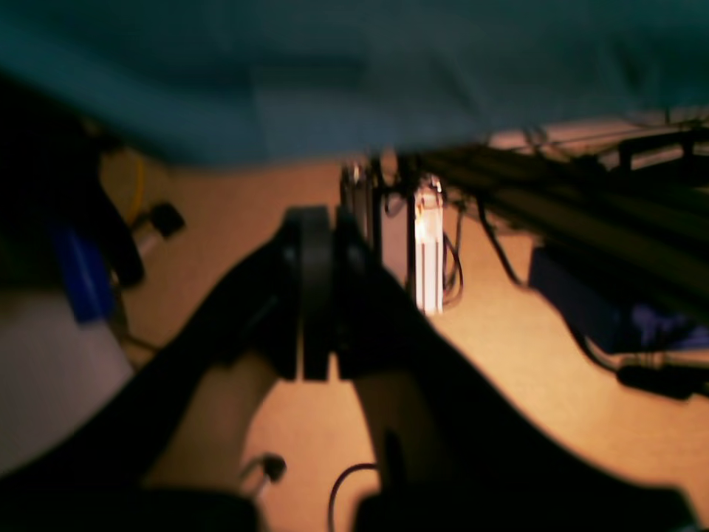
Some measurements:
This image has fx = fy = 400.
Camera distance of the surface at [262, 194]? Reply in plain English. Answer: The estimated depth of the surface at [262, 194] from the camera is 836 mm.
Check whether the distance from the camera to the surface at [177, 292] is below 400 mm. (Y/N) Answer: N
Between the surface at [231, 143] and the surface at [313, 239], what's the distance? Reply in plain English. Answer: The 3D distance between the surface at [231, 143] and the surface at [313, 239] comes to 78 mm.
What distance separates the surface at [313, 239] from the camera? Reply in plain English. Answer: The photo places the surface at [313, 239] at a depth of 94 mm.
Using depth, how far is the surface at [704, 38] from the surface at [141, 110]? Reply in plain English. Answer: The surface at [141, 110] lies at a distance from the surface at [704, 38] of about 198 mm.
